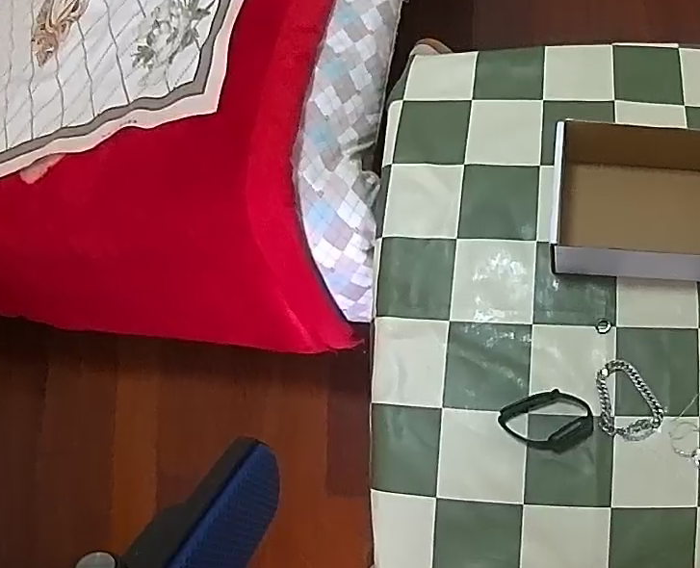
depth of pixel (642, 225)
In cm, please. 49.8 cm
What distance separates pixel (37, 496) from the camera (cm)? 119.9 cm
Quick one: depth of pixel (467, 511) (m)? 0.480 m
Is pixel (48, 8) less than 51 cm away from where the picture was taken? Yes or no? no
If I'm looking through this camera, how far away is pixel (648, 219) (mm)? 498 mm
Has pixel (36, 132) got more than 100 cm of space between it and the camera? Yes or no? no
